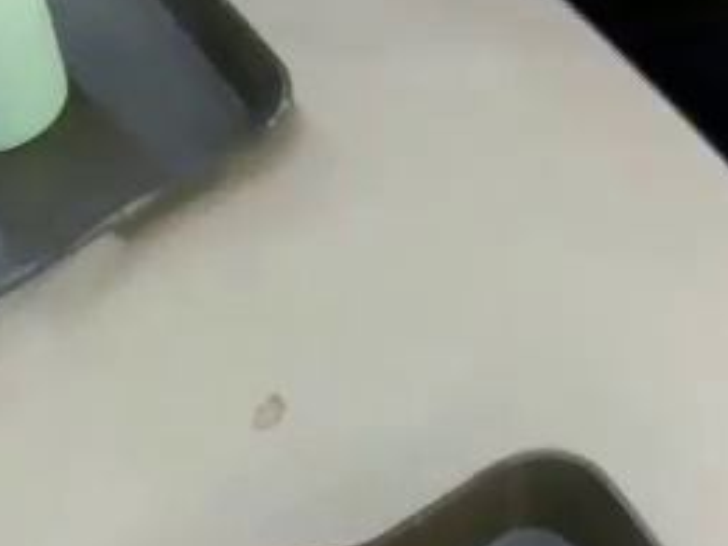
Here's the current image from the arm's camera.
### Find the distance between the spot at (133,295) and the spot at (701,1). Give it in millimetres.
about 382 millimetres

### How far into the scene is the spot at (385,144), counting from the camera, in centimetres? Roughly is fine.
about 45 centimetres

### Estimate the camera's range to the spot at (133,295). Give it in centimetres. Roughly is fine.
about 42 centimetres

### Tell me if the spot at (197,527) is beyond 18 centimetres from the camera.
yes

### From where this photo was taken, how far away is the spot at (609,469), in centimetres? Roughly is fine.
about 38 centimetres

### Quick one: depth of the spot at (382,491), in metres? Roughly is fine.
about 0.37 metres

